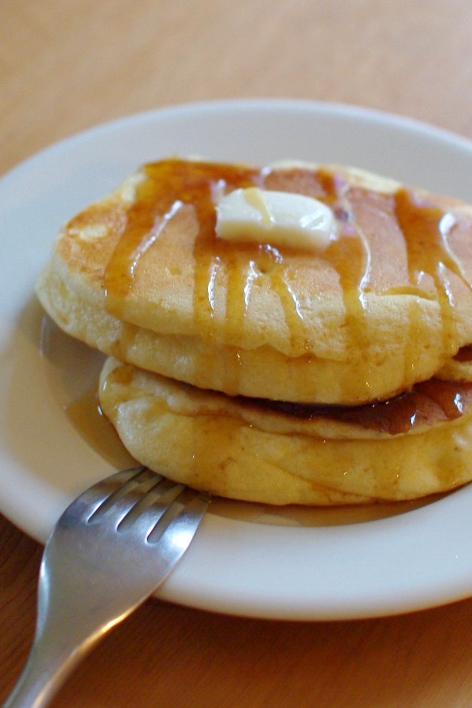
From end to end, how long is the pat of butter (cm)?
2.7
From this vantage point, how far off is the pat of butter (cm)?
22.8
